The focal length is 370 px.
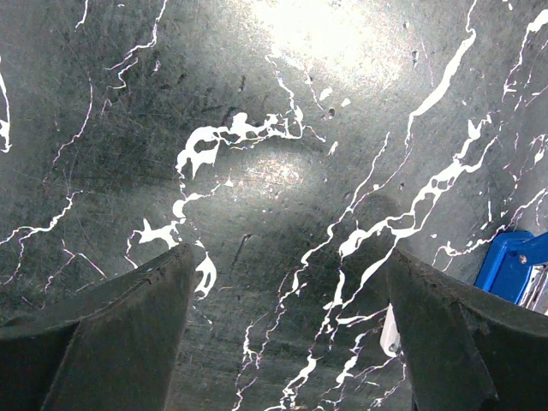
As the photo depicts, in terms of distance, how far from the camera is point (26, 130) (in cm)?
16.0

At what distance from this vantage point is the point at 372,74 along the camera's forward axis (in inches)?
7.01

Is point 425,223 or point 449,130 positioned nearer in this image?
point 449,130

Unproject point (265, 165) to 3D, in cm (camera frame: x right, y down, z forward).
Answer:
(-0.4, -2.0, 18.9)

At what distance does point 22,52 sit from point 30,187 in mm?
57

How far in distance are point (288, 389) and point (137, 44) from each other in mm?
246

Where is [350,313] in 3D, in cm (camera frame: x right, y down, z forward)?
(5.3, 7.5, 25.1)

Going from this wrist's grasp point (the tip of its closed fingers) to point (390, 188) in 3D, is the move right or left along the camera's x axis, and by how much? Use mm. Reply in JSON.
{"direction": "right", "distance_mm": 61}

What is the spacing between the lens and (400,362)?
28.9 cm

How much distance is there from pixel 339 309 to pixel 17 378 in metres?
0.21

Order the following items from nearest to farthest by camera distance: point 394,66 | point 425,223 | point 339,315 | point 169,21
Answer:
point 169,21 < point 394,66 < point 425,223 < point 339,315

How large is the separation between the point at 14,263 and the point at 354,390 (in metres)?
0.25

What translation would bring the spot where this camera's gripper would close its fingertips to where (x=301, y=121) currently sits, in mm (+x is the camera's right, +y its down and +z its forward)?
(7, -60, 33)

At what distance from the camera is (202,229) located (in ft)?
0.65

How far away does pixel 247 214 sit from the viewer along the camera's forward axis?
0.656 feet

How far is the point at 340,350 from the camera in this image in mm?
267

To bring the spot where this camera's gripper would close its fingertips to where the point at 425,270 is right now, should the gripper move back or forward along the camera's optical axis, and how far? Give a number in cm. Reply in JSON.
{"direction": "back", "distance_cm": 3.9}

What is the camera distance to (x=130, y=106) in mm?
164

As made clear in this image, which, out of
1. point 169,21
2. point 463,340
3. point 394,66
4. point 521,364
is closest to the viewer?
point 521,364

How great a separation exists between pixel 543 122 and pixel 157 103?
21.7 cm

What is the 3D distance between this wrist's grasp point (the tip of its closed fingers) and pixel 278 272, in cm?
7.6

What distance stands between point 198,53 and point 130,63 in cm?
2.8

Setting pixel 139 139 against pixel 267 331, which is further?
pixel 267 331

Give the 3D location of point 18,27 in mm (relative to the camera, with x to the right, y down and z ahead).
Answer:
(-96, -67, 144)

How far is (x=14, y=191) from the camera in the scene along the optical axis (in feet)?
0.56

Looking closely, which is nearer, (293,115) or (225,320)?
(293,115)

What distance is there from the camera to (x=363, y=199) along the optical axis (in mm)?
210
